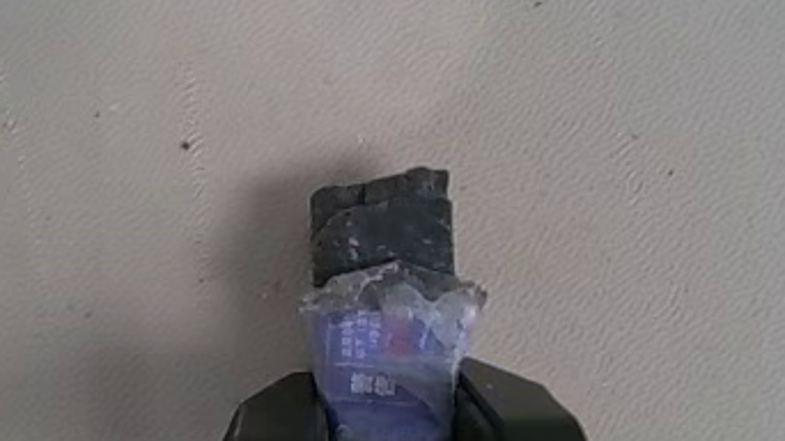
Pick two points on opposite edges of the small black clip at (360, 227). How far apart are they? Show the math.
Actual span ≈ 1.5 cm
Edges: (310, 232), (451, 219)
Span in pixels = √((451 − 310)² + (232 − 219)²) = 142 px
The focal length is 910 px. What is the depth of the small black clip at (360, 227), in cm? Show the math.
Depth = focal length × actual span ÷ span in pixels = 910 × 1.5 ÷ 142 = 9.6 cm
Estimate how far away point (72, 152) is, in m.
0.114
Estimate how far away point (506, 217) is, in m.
0.112
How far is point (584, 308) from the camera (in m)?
0.111
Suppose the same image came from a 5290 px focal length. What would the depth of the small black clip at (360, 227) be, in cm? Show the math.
Depth = focal length × actual span ÷ span in pixels = 5290 × 1.5 ÷ 142 = 55.9 cm
